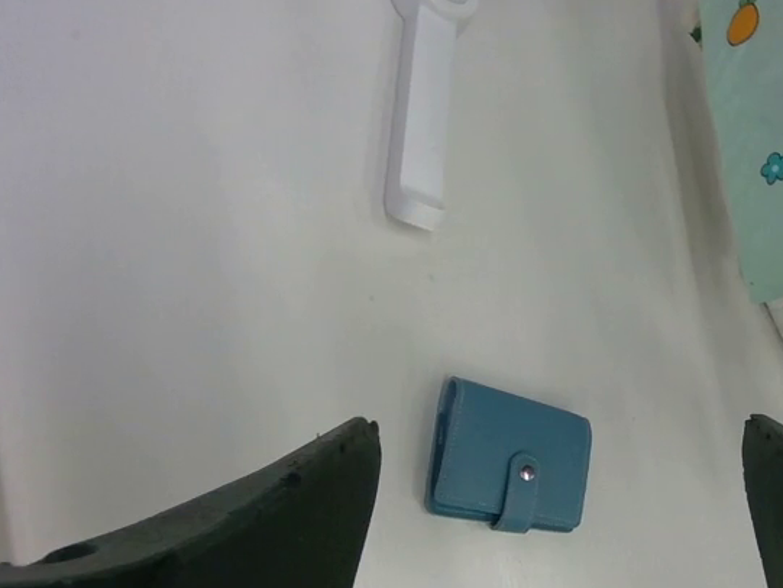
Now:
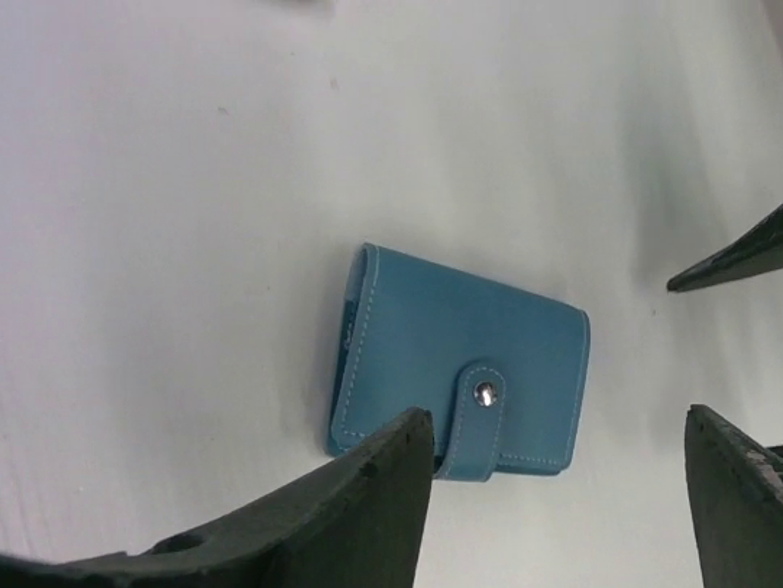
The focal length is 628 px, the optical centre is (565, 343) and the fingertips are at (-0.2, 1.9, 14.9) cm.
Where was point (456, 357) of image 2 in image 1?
[509, 448]
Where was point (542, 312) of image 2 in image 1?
[560, 419]
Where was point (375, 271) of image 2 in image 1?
[461, 393]
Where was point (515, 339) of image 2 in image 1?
[545, 436]
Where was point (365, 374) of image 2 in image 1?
[454, 459]
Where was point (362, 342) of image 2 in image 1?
[453, 439]
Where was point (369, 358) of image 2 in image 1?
[457, 449]
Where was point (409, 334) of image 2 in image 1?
[480, 434]
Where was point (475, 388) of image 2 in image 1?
[520, 469]
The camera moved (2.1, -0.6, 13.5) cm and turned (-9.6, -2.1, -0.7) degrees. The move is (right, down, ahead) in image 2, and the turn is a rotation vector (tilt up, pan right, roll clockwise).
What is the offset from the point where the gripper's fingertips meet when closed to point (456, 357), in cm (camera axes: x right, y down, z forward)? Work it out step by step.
Match in image 1: (509, 448)
Lens distortion: small
With the camera's turn undone = (509, 448) rotated by (9.6, 2.1, 0.7) degrees = (532, 341)
Disparity in x = 532 - 456 = 76 px
Pixels from centre = 532 - 565 = -33 px
Depth = (focal length * move right - pixels from centre * move ahead) / disparity = (628 * 2.1 - (-33) * 13.5) / 76 = (1318.8 - (-445.5)) / 76 = 1764.3 / 76 = 23.2 cm
Right of the camera = (x - centre x) * depth / focal length = (456 - 565) * 23.2 / 628 = -4.0 cm
Down from the camera = (y - centre y) * depth / focal length = (357 - 343) * 23.2 / 628 = 0.5 cm
Offset = (right, down, depth) - fingertips = (-4.0, 0.5, 23.2) - (-0.2, 1.9, 14.9) = (-3.8, -1.4, 8.3) cm
Between the fingers? no
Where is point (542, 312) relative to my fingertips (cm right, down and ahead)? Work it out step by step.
Match in image 1: (560, 419)
Lens distortion: small
With the camera's turn undone = (560, 419) rotated by (9.6, 2.1, 0.7) degrees = (583, 313)
Disparity in x = 583 - 542 = 41 px
Pixels from centre = 583 - 565 = 18 px
Depth = (focal length * move right - pixels from centre * move ahead) / disparity = (628 * 2.1 - 18 * 13.5) / 41 = (1318.8 - 243) / 41 = 1075.8 / 41 = 26.2 cm
Right of the camera = (x - centre x) * depth / focal length = (542 - 565) * 26.2 / 628 = -1.0 cm
Down from the camera = (y - centre y) * depth / focal length = (312 - 343) * 26.2 / 628 = -1.3 cm
Offset = (right, down, depth) - fingertips = (-1.0, -1.3, 26.2) - (-0.2, 1.9, 14.9) = (-0.8, -3.2, 11.3) cm
Between the fingers? no
